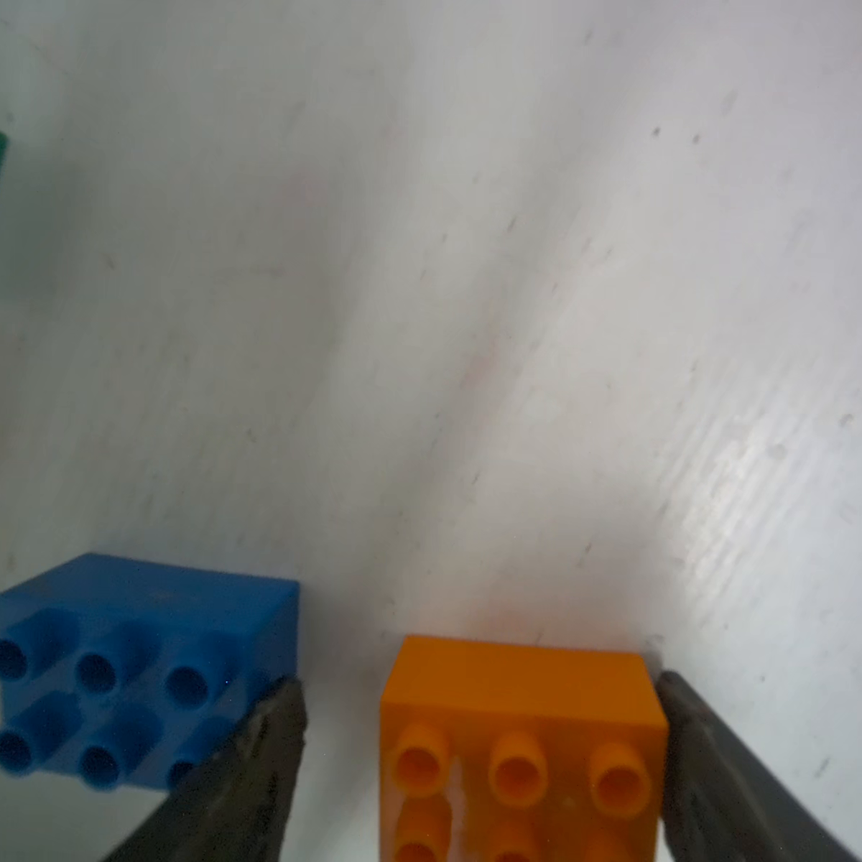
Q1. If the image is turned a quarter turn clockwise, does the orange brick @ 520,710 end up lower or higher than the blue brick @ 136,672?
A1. lower

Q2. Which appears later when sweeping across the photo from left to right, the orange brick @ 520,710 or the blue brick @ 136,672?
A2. the orange brick

